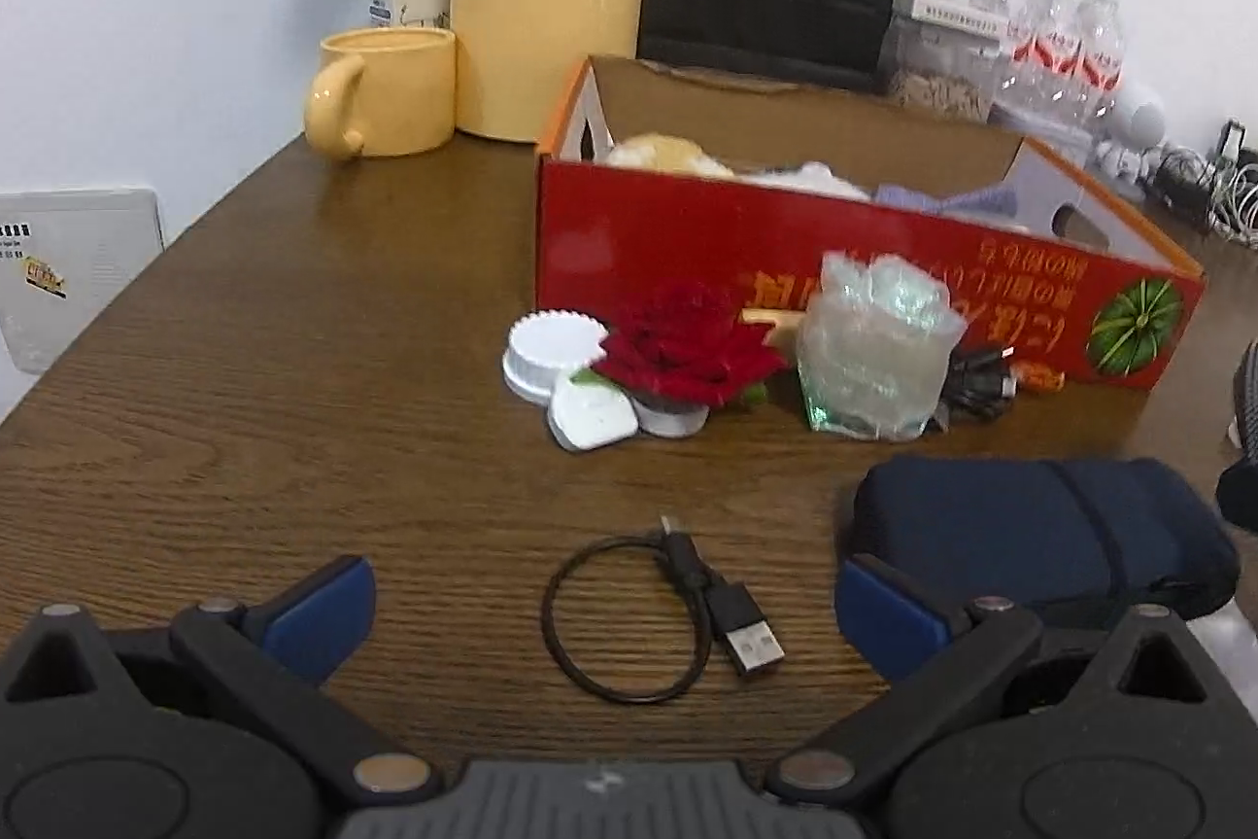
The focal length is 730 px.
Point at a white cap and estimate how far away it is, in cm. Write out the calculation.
Position in the image: (549, 344)
Opposite edges: (507, 383), (585, 316)
Span in the image = sqrt((585 - 507)^2 + (383 - 316)^2) = 103 px
Actual span ≈ 3.9 cm
Depth = focal length * actual span / span in the image = 730 * 3.9 / 103 = 27.6 cm
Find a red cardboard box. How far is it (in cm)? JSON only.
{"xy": [1094, 292], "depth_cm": 27.3}
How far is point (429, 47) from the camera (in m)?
0.429
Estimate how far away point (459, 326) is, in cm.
29.4
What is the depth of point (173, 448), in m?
0.219
